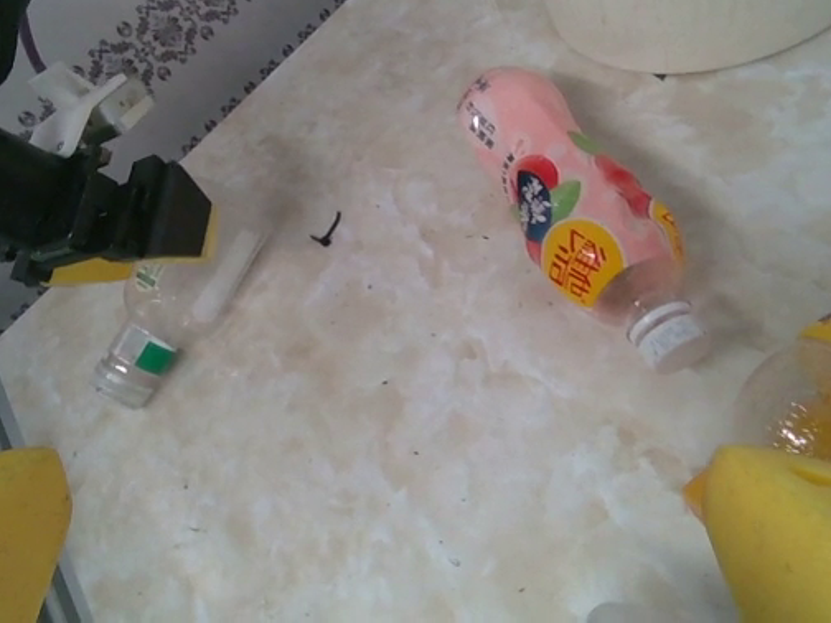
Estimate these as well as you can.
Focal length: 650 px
If a sheet were pulled sideways across the picture so it covered the pink bottle at (x=581, y=220) before the small black scrap at (x=332, y=228), which side would it come from, left or right?
=> Right.
When passing the pink bottle at (x=581, y=220) over to the small black scrap at (x=332, y=228), does the object travel leftward in the photo?
=> Yes.
Suppose a lens blur is added that grows stronger with distance from the camera. Which of the small black scrap at (x=332, y=228) or the pink bottle at (x=581, y=220) would be more blurred?
=> The small black scrap.
